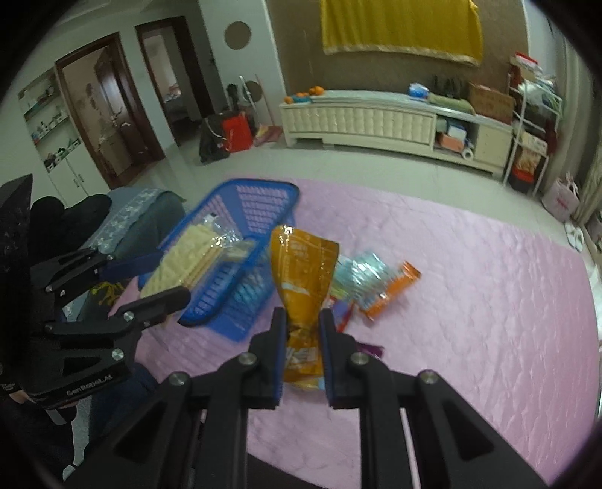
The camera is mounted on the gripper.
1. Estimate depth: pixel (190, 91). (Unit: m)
2.601m.
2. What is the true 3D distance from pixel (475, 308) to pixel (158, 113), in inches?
129.0in.
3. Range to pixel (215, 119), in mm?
1615mm.
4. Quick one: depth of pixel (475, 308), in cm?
28.2cm.
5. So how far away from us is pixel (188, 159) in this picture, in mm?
2065mm.
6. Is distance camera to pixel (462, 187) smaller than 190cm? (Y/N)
Y.
